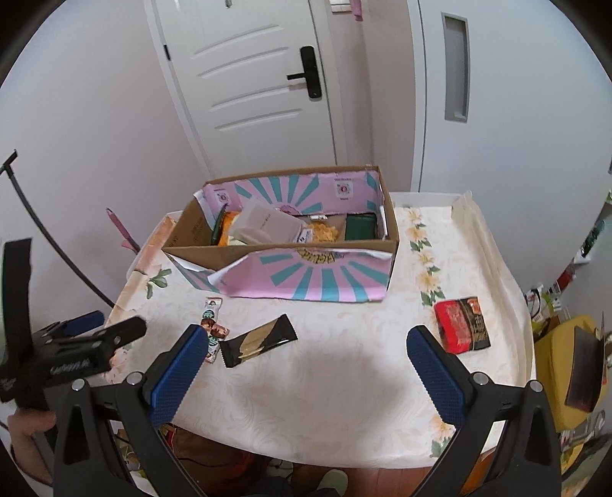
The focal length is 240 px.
(1) Please tell me the depth of the surface at (361, 143) as seen from the camera. Reply in plain English.
Solution: It's roughly 1077 mm from the lens.
(2) What is the depth value of the surface at (178, 204)? Reply in plain English.
Solution: Its depth is about 1106 mm.
(3) In this image, is the surface at (129, 400) over 20 mm away from the camera?
Solution: yes
(4) Which is closest to the camera between the surface at (381, 177) and the surface at (278, 135)? Reply in plain English.
Solution: That would be the surface at (381, 177).
(5) In this image, is the surface at (264, 228) over 620 mm away from the camera?
Solution: no
